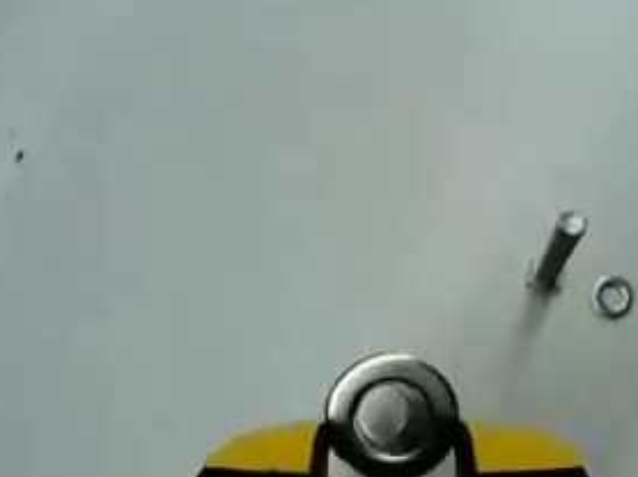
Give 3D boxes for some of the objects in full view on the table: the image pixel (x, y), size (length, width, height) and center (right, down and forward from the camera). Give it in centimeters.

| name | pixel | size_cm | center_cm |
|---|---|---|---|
| metal bolt | [570, 228] | [1.2, 1.0, 6.0] | [8.7, 0.9, 16.7] |

